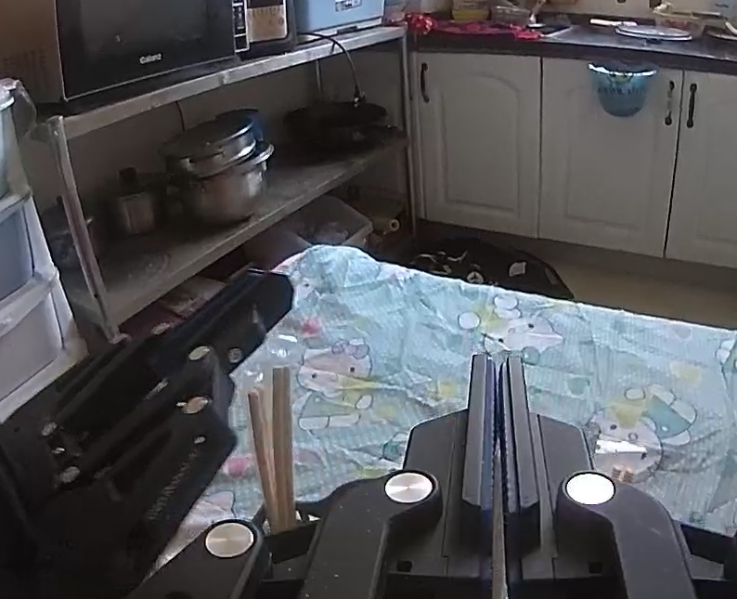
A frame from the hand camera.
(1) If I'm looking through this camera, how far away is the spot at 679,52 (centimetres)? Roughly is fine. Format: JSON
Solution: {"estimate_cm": 124}
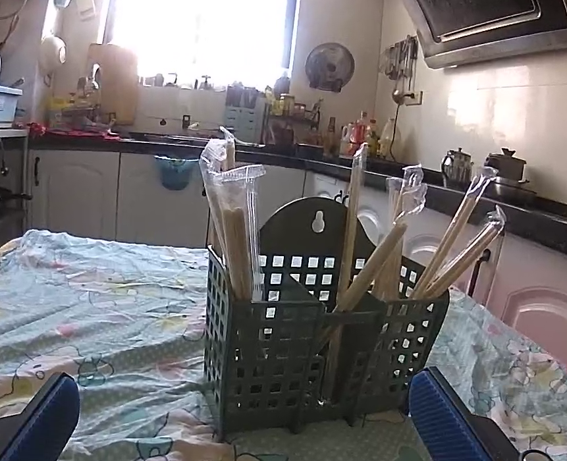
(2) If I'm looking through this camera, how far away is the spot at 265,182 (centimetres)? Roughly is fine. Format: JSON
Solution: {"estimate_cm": 181}
